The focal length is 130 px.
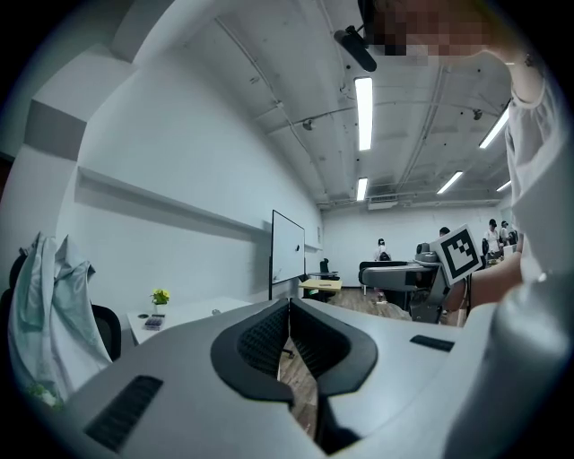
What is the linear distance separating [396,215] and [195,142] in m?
6.407

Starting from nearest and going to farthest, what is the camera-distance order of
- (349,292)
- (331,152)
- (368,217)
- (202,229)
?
(202,229) → (331,152) → (349,292) → (368,217)

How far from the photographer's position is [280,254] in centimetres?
177.3

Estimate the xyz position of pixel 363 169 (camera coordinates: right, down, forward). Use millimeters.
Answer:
(2244, -1713, 3441)

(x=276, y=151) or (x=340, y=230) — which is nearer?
(x=276, y=151)

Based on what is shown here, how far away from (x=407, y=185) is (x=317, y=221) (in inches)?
142.40

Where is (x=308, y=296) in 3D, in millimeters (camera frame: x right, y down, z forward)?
(461, 1399, 2587)

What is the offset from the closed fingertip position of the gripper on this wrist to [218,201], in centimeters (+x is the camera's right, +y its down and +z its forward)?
(-63.8, -30.6, 104.9)

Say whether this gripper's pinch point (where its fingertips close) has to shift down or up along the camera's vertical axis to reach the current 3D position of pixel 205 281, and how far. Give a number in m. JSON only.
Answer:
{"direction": "down", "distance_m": 0.428}

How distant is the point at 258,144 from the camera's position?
188.6 centimetres

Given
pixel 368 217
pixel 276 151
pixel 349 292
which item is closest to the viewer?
pixel 276 151

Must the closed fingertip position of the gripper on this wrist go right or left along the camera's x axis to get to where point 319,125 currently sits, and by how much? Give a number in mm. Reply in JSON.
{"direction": "right", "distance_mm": 639}

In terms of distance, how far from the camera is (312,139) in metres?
2.570

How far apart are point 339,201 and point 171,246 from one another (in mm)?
5400

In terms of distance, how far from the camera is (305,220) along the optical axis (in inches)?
144.67

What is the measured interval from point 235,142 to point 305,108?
136.9 centimetres

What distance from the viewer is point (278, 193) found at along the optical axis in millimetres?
2350

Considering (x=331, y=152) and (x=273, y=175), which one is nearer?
(x=273, y=175)

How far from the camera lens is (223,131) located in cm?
123.0

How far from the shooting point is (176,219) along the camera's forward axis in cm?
91.4

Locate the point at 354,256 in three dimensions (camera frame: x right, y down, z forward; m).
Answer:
(2.747, 1.146, 5.047)

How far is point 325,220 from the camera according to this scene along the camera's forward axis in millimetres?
5962

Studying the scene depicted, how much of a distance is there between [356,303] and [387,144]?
402.0 centimetres

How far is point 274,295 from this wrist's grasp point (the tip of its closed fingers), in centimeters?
227.1

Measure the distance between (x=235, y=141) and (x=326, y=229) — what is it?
515.7 centimetres

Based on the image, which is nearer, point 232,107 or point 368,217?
point 232,107

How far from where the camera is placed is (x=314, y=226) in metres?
4.562
